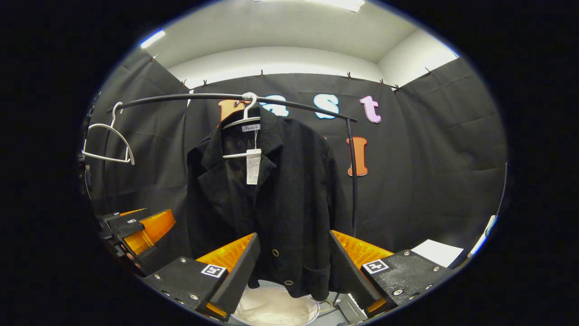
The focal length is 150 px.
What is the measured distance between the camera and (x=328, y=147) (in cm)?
29.9

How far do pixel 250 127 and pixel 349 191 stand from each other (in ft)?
2.823

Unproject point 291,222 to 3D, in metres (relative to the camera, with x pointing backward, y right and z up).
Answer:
(-0.291, 0.003, -0.136)

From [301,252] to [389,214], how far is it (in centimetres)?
105.3

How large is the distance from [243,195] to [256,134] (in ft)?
0.611

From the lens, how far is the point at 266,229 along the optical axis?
12.44 inches

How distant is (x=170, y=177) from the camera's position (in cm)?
79.3

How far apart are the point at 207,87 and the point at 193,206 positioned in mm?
1286

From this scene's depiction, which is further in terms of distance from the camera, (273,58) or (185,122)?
(273,58)

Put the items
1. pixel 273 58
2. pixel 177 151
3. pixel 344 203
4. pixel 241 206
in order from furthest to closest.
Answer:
pixel 273 58 > pixel 177 151 > pixel 241 206 > pixel 344 203

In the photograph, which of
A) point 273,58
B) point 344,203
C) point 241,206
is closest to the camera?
point 344,203

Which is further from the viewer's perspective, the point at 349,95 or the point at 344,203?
the point at 349,95

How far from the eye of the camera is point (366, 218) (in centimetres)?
95.2

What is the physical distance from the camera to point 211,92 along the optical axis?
100.9cm

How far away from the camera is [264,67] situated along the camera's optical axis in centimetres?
118.5

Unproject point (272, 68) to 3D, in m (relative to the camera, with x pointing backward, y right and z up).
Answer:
(-1.191, -0.190, 1.179)

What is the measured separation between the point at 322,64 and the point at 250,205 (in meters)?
1.891

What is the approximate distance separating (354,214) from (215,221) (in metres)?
0.512

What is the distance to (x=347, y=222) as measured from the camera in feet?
0.936

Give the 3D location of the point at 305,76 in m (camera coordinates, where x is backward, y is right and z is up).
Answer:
(-1.012, 0.125, 0.869)

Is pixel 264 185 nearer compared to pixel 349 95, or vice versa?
pixel 264 185

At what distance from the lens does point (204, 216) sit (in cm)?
36.0

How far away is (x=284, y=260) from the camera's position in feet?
0.979
